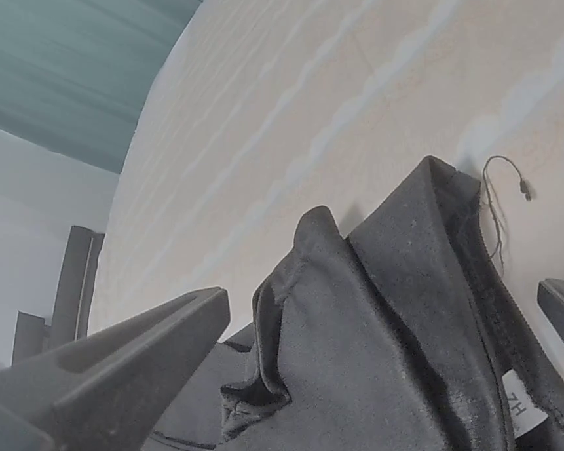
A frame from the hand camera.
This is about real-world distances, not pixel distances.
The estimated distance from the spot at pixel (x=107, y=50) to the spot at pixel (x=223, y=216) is 1.807 metres.
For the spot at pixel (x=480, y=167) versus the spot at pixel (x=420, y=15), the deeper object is the spot at pixel (x=420, y=15).
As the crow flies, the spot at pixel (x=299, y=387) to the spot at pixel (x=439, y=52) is 0.186 metres.
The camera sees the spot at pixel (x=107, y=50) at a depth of 1.626 metres.
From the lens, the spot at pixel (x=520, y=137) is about 0.104 metres away.
